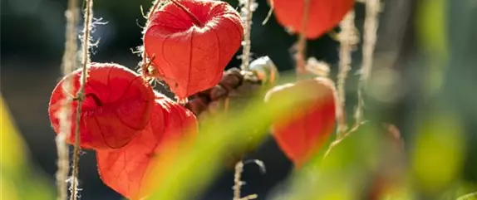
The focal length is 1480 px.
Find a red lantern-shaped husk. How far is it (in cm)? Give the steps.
Pixel: (105, 106)
Endpoints: (50, 116), (153, 97)
Span in pixels = √((153 − 50)² + (116 − 97)²) = 105 px
Real span ≈ 5.0 cm
Distance = focal length × real span ÷ span in pixels = 1480 × 5.0 ÷ 105 = 70.5 cm
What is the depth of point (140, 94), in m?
0.705
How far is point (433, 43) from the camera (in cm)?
49.9
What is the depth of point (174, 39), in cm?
72.2
